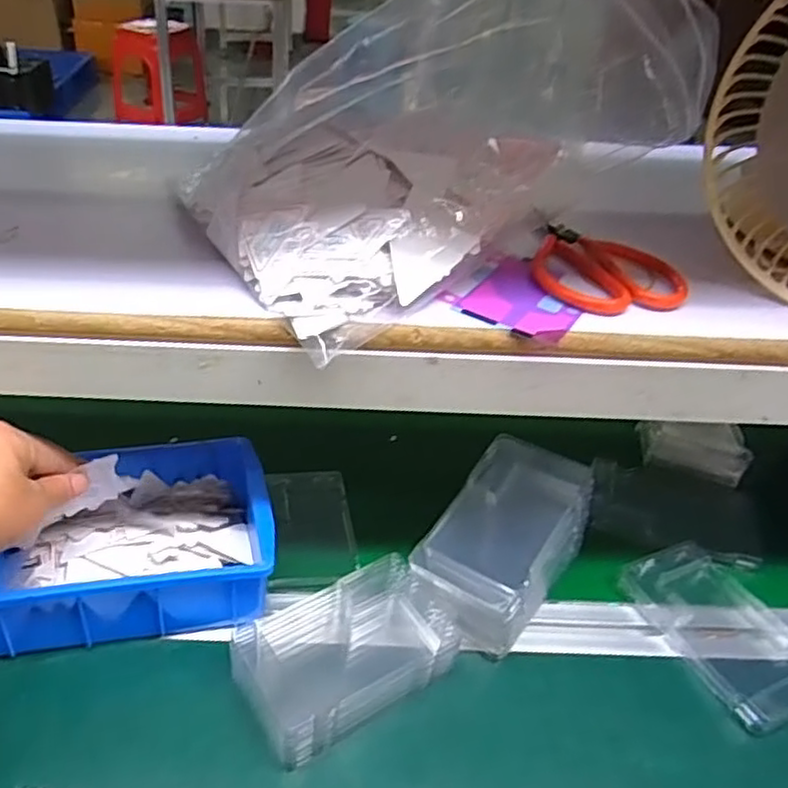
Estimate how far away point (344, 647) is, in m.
0.419
